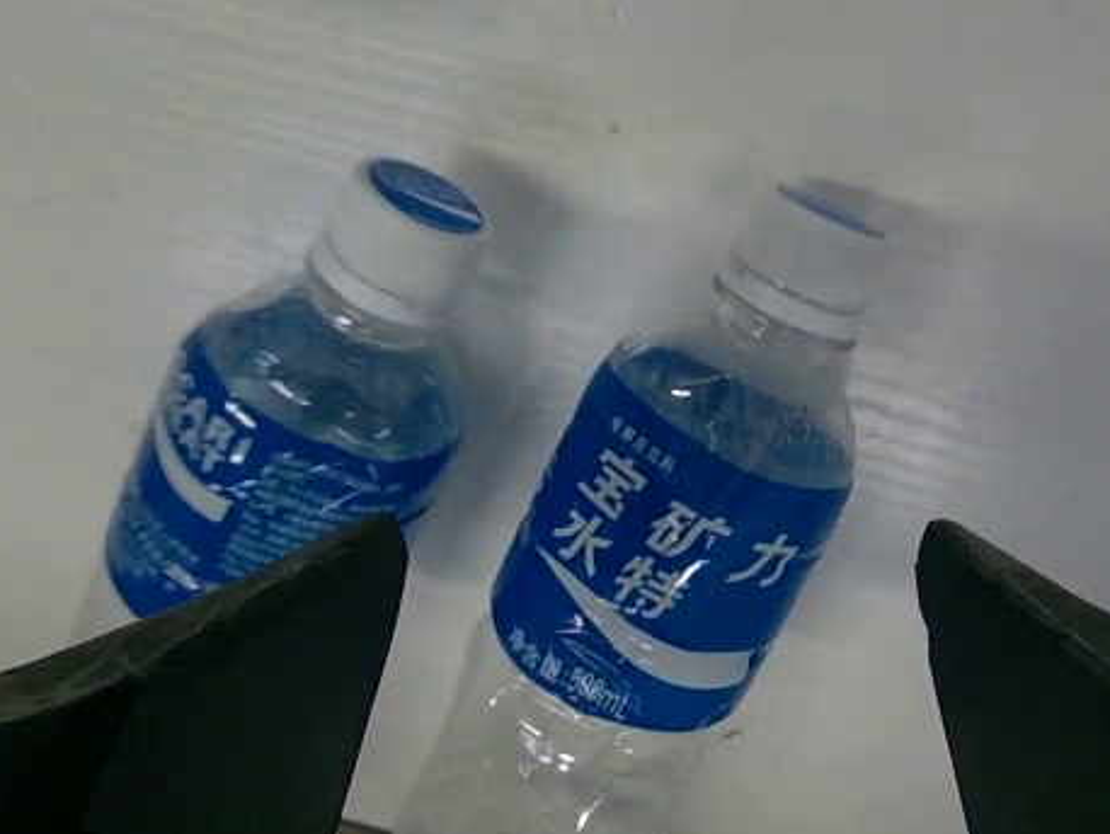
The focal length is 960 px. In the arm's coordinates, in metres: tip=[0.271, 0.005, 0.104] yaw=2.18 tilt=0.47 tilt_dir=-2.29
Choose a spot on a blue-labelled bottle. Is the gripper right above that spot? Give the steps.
Blue-labelled bottle: pixel (309, 410)
Where the gripper would land: (688, 433)
Error right in the image ≈ -0.077 m
Error up in the image ≈ 0.002 m
Image right, in the arm's axes = (cos(yaw), sin(yaw)) = (cos(2.18), sin(2.18)) = (-0.572, 0.820)
Image up, in the arm's axes = (-sin(yaw), cos(yaw)) = (-0.820, -0.572)
Move = error right * image right + error up * image up = -0.077 * (-0.572, 0.820) + 0.002 * (-0.820, -0.572) = (0.042, -0.064) m
New position = tip + move = (0.271, 0.005) + (0.042, -0.064) = (0.313, -0.059) m
Distance to move = sqrt(0.042^2 + (-0.064)^2) = 0.077 m
Lined up (within 0.02 m)? 0.077 >= 0.02, so no
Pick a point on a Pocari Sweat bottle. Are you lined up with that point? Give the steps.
Pocari Sweat bottle: pixel (689, 498)
Where the gripper would land: (688, 433)
Error right in the image ≈ 0.001 m
Error up in the image ≈ -0.011 m
Image right, in the arm's axes = (cos(yaw), sin(yaw)) = (cos(2.18), sin(2.18)) = (-0.572, 0.820)
Image up, in the arm's axes = (-sin(yaw), cos(yaw)) = (-0.820, -0.572)
Move = error right * image right + error up * image up = 0.001 * (-0.572, 0.820) + (-0.011) * (-0.820, -0.572) = (0.008, 0.007) m
New position = tip + move = (0.271, 0.005) + (0.008, 0.007) = (0.279, 0.012) m
Distance to move = sqrt(0.008^2 + 0.007^2) = 0.011 m
Lined up (within 0.02 m)? 0.011 < 0.02, so yes
